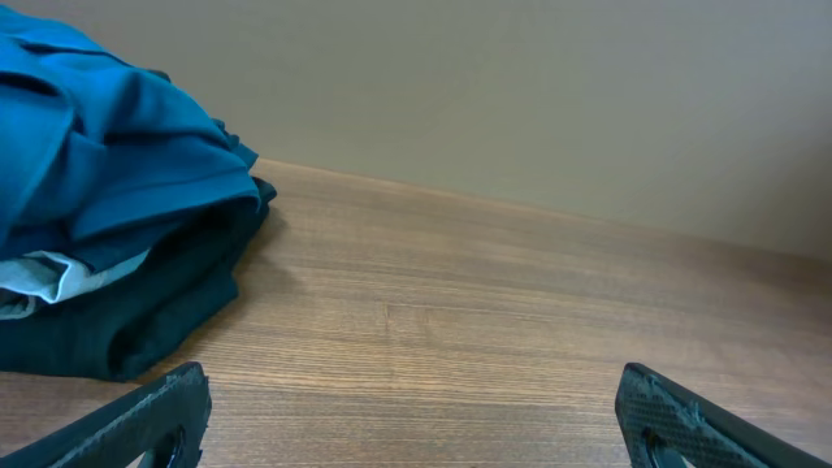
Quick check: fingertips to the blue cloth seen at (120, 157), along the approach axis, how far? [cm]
17.1 cm from the fingertips.

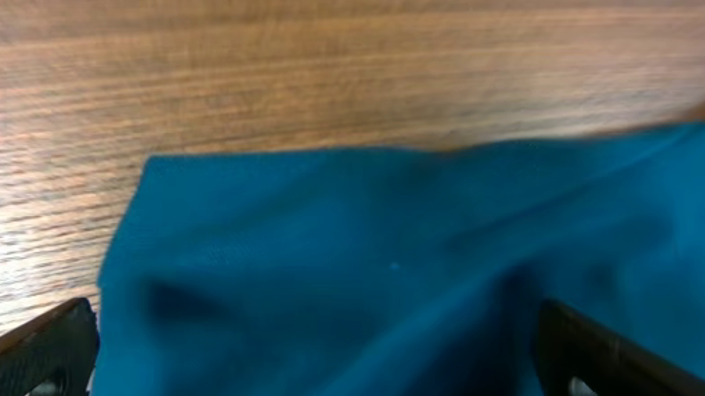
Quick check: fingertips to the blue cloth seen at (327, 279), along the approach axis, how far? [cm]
3.9 cm from the fingertips.

